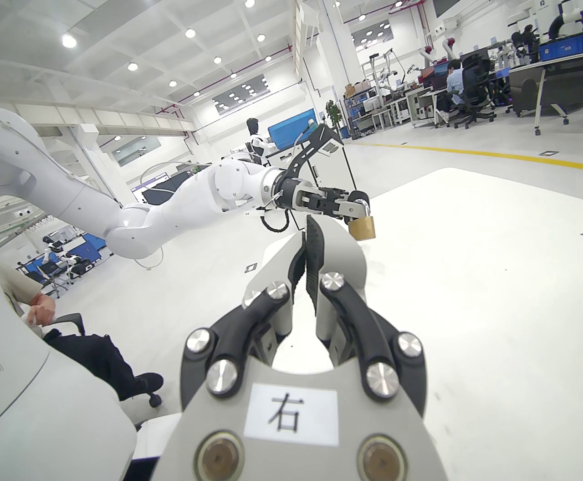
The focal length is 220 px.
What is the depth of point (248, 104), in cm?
586.4
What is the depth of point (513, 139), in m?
2.233
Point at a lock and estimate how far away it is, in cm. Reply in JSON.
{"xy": [361, 229], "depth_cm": 34.3}
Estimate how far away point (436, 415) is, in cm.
17.6
